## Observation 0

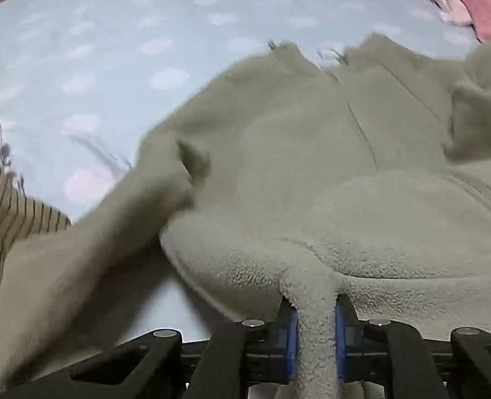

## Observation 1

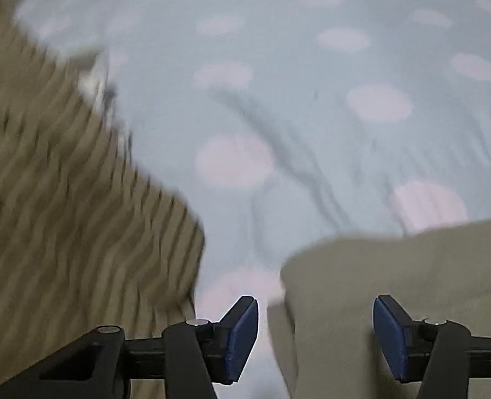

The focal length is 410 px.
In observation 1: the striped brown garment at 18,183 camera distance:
187 millimetres
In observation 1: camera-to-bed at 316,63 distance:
457 millimetres
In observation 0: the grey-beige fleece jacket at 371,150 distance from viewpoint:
468 millimetres
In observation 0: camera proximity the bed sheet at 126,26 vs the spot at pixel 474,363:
The spot at pixel 474,363
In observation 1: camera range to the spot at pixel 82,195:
225 millimetres
